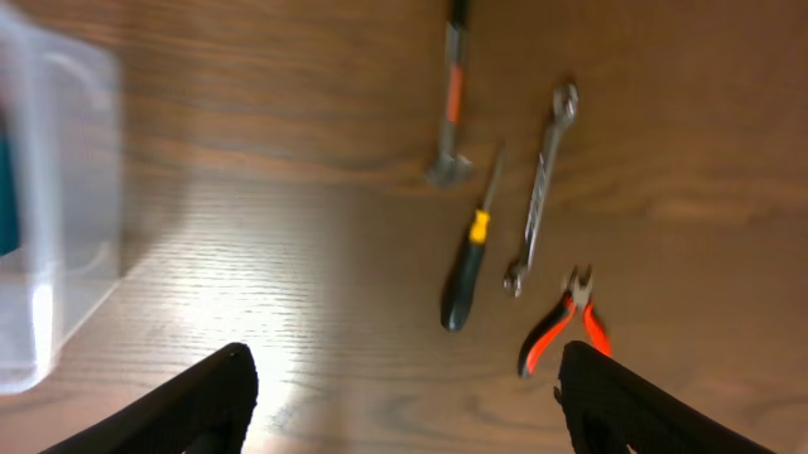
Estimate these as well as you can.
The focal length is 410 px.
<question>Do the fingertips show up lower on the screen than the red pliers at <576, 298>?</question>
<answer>yes</answer>
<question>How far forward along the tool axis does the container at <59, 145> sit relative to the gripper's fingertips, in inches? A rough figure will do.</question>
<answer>7 inches</answer>
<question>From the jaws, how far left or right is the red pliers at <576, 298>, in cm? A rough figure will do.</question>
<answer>right by 15 centimeters</answer>
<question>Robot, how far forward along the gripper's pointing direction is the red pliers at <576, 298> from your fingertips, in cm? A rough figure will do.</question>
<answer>22 centimeters</answer>
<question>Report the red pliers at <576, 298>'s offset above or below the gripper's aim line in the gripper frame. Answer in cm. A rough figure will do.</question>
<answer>down by 13 centimeters</answer>
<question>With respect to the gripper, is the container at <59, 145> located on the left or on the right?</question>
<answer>left</answer>
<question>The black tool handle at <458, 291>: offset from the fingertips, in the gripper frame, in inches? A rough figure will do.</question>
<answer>right by 2 inches, down by 4 inches, forward by 8 inches</answer>
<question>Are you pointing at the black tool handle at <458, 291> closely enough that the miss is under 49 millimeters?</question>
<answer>no</answer>
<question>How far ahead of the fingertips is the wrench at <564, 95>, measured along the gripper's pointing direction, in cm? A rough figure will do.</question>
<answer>25 centimeters</answer>
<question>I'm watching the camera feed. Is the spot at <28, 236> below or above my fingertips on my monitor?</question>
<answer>above</answer>
